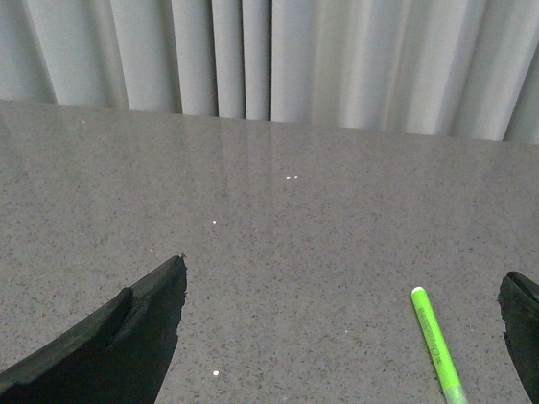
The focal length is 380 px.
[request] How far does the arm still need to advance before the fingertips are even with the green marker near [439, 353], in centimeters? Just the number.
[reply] 12.7
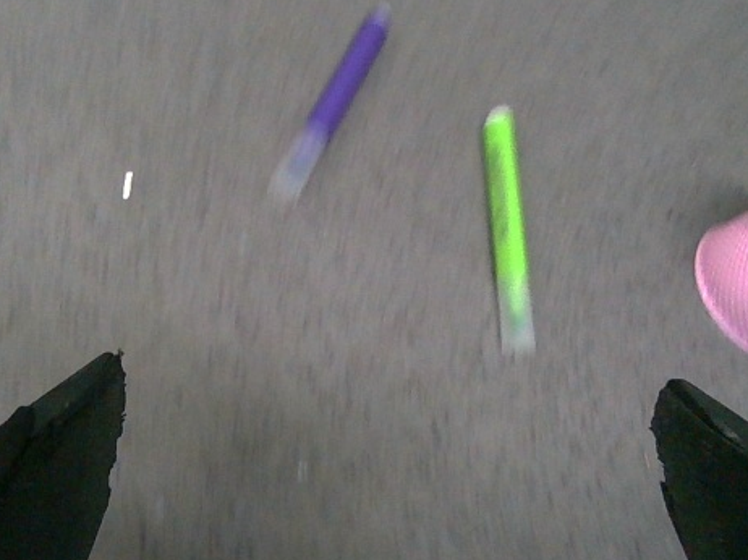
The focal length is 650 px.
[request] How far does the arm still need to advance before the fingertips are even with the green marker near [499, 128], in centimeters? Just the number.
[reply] 24.8
